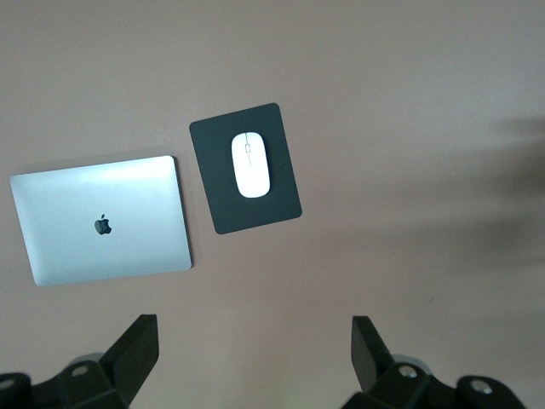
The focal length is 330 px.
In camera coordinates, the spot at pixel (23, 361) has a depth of 65 cm.
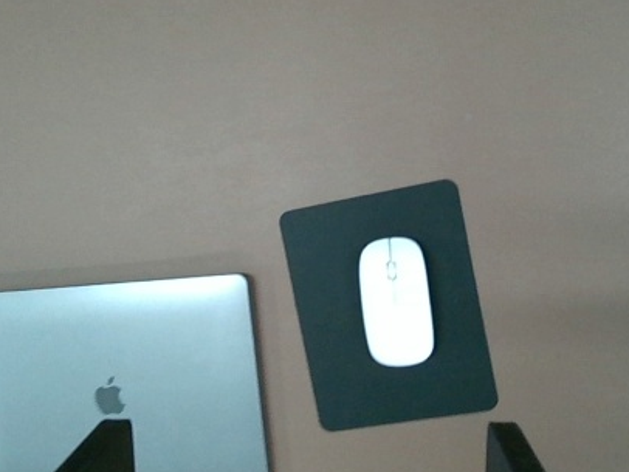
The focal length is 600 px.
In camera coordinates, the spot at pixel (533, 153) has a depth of 50 cm.
